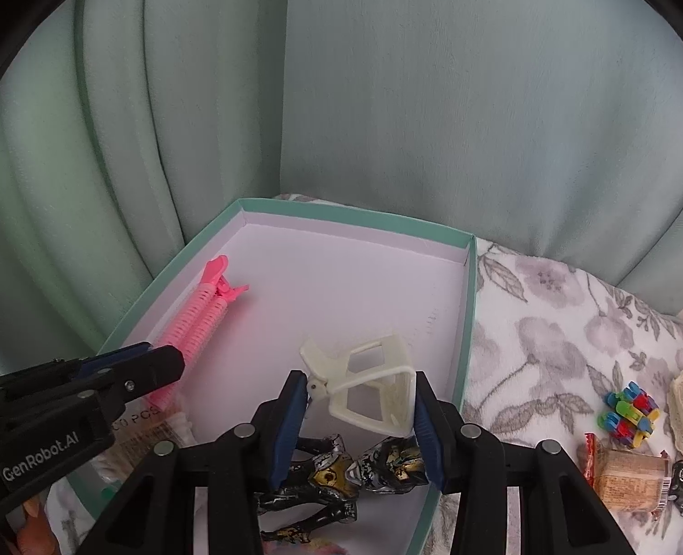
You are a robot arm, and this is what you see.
Prompt: Give me the depth of the spot at pixel (541, 222). Measure in inches.
Response: 7.7 inches

Prompt: How far from the camera would you say the floral cloth near (554, 329) is in inches? Not visible? Then just say 'null'.
Response: 6.4 inches

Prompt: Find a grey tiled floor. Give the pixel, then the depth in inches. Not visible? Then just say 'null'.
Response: null

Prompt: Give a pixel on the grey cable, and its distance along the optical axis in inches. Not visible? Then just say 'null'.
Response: null

